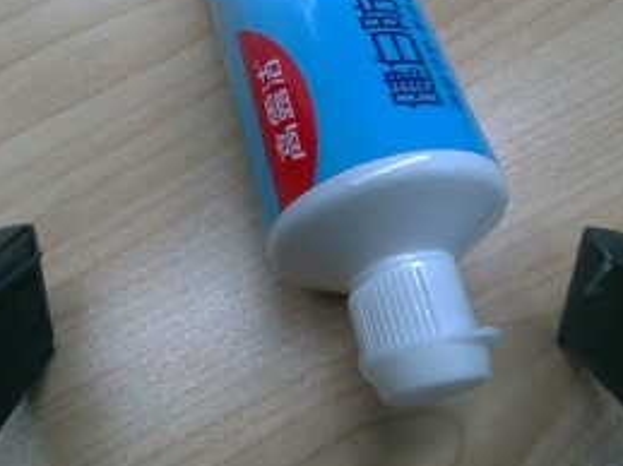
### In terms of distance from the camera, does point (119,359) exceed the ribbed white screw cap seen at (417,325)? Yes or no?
Yes.

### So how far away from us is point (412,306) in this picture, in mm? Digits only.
71

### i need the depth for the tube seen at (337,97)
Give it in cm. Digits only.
7.5

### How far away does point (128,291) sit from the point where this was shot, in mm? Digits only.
96

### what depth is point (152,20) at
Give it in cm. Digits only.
12.5

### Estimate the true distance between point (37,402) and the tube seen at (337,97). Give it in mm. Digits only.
72

